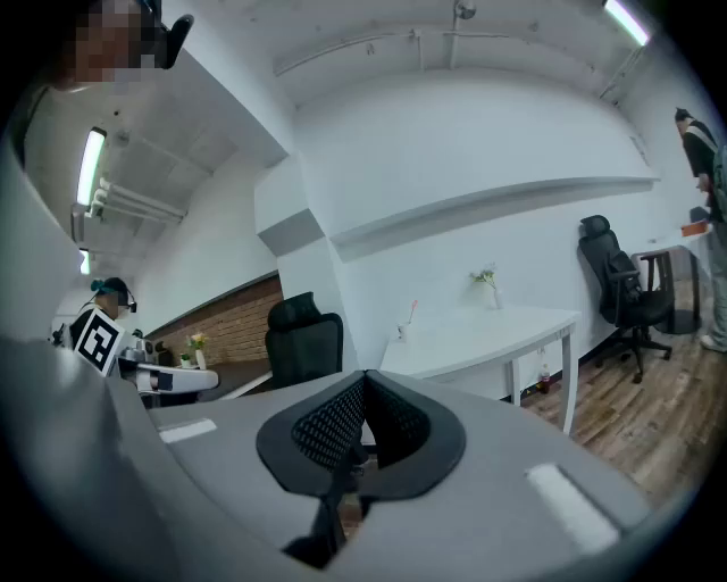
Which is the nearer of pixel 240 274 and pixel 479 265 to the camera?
pixel 479 265

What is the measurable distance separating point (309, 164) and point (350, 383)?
1.511 metres

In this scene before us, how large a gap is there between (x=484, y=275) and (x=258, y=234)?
55.91 inches

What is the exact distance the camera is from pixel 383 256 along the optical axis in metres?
1.144

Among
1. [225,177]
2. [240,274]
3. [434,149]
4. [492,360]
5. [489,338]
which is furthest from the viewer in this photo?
[225,177]

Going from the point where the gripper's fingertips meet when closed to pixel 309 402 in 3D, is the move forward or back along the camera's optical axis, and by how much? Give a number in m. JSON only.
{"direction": "back", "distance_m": 0.047}

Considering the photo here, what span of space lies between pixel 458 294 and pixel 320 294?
868mm

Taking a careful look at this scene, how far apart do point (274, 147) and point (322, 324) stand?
1210 millimetres

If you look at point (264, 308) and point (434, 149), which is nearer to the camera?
point (434, 149)

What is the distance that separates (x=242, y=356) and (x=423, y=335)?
65.23 inches

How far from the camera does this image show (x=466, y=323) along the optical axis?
2.810 feet

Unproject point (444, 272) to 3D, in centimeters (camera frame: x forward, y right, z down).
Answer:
(105.3, 51.6, -10.3)

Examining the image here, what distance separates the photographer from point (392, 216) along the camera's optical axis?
1.003 meters

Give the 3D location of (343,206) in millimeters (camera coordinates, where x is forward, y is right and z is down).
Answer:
(1052, -140, -533)

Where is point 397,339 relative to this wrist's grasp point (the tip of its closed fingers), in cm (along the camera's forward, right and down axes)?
(87.8, 19.5, 25.0)

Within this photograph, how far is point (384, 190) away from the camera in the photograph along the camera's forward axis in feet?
3.288

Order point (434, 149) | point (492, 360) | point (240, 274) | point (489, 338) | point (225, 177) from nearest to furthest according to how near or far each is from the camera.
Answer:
point (492, 360), point (489, 338), point (434, 149), point (240, 274), point (225, 177)

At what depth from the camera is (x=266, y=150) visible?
89.2 cm

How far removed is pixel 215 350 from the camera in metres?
1.502

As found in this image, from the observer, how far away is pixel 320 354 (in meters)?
0.827

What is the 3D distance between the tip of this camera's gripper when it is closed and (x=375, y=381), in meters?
0.026

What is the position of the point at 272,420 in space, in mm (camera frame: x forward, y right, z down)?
(46, -32, 45)

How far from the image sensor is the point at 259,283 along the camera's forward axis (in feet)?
4.528

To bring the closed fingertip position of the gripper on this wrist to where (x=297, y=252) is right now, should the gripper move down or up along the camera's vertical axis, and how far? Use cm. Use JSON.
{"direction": "up", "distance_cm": 28.6}

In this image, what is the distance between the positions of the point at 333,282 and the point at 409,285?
487mm

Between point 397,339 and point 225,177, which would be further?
point 225,177

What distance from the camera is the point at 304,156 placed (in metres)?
1.141
